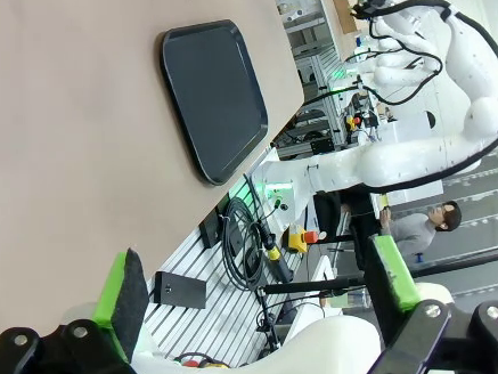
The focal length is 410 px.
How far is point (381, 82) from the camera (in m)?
2.579
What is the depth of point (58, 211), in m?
0.384
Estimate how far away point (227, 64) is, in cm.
81.4
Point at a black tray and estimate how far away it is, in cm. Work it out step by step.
Pixel: (207, 67)
Edges: (193, 26), (239, 163)
Size in pixels = sqrt((239 - 193)^2 + (163 - 26)^2) = 145 px
Real size: about 26.3 cm
Distance = focal length * real size / size in pixels = 410 * 26.3 / 145 = 74.4 cm
